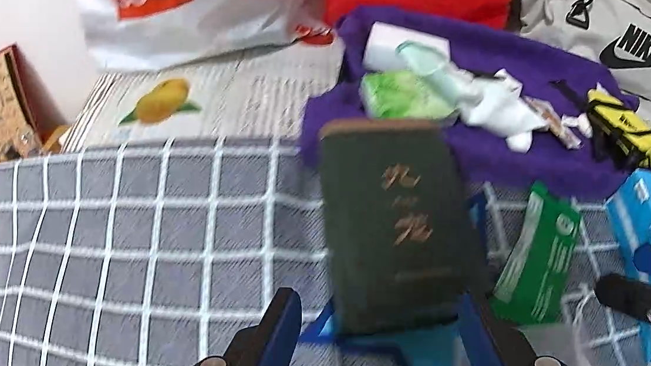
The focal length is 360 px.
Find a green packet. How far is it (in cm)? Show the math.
Position in the image: (392, 94)
Edges: (362, 94), (436, 95)
Size in the image = √((436 - 362)² + (95 - 94)²) = 74 px
Actual size ≈ 6.1 cm
Distance = focal length · actual size / size in the image = 360 · 6.1 / 74 = 29.7 cm
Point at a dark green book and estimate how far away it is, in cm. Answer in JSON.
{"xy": [398, 231], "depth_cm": 18.1}
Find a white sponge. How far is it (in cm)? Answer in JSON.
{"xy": [386, 44], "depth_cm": 31.7}
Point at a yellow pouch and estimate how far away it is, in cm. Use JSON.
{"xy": [627, 135], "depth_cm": 27.1}
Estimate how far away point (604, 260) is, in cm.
26.1
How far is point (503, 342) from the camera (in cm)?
8.5
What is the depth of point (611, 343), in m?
0.220
